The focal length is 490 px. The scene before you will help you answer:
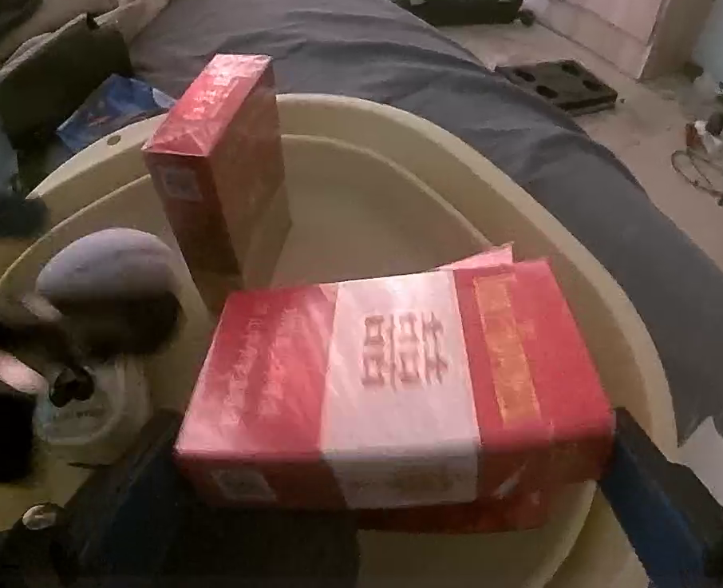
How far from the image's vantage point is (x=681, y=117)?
1.389 metres

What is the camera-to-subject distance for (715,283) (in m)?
0.270

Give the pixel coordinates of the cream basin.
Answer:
[543, 222]

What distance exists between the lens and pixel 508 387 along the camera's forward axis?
9.6cm

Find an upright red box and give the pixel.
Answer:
(220, 174)

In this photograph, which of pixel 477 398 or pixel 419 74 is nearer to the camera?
pixel 477 398

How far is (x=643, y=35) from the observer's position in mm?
1385

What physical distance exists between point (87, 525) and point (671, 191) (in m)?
1.404

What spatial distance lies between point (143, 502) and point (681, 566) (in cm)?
9.7

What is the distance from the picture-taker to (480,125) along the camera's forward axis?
13.20 inches

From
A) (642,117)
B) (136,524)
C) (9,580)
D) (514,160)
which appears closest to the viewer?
(9,580)

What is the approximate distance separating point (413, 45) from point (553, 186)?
0.186 meters

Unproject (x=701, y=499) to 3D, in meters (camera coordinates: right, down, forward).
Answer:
(0.059, 0.037, 0.069)

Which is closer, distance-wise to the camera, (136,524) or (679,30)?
(136,524)

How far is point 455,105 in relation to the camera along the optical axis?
0.348 meters

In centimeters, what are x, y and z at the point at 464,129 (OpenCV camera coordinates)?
(7.1, -11.4, 33.1)

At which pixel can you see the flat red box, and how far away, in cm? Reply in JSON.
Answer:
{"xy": [396, 390], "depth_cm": 9.9}

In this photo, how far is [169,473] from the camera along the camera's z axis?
95mm

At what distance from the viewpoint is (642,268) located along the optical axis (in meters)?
0.273

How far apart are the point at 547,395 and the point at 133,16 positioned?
464mm
